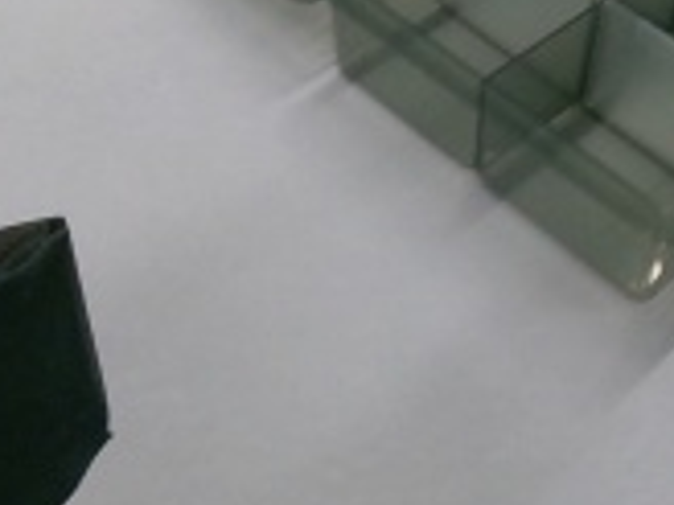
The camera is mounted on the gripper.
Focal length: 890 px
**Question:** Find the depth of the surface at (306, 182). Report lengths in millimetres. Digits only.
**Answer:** 266

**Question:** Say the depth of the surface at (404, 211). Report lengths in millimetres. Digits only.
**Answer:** 257

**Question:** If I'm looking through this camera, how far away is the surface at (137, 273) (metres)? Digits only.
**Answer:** 0.249

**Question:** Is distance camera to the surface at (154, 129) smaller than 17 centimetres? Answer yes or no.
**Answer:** No

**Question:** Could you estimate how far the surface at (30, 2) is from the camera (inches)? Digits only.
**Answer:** 12.5

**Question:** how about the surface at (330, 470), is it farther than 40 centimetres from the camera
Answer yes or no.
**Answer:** No

